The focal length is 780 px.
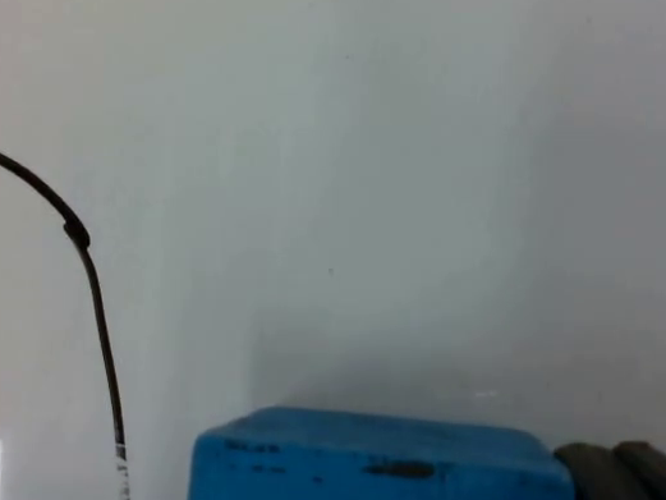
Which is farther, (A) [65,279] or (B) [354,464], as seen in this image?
(A) [65,279]

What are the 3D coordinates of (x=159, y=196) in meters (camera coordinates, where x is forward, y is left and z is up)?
(0.166, 0.037, 0.011)

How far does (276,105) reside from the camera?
0.543 ft

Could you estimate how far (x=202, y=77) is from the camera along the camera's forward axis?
169mm

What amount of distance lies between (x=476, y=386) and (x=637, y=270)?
0.037 meters

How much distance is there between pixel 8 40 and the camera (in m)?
0.176

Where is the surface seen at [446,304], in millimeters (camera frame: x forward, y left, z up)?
(154, -22, -11)

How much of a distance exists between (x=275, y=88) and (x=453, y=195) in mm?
44

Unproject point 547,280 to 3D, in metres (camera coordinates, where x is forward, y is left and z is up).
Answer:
(0.152, -0.041, -0.006)

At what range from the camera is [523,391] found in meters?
0.150

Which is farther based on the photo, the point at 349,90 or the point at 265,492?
the point at 349,90

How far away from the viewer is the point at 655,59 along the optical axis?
0.157 metres

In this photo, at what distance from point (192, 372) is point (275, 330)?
19mm

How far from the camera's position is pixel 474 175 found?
0.158 meters

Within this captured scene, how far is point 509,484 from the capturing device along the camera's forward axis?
10.1 centimetres

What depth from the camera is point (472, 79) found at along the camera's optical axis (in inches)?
6.33

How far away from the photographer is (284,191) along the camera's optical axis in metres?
0.162

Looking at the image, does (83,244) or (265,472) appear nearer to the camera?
(265,472)

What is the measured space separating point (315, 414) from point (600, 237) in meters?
0.064

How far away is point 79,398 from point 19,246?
0.036 metres

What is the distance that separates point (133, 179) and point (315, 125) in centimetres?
4.1
